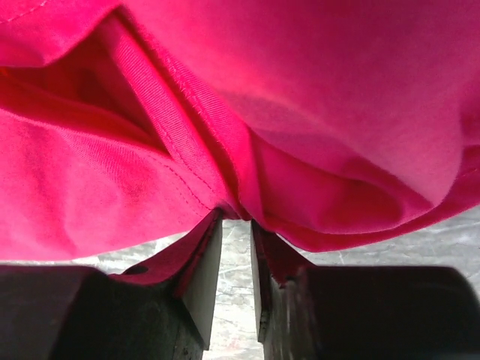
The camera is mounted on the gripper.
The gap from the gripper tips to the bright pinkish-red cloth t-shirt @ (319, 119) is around 0.07 meters.
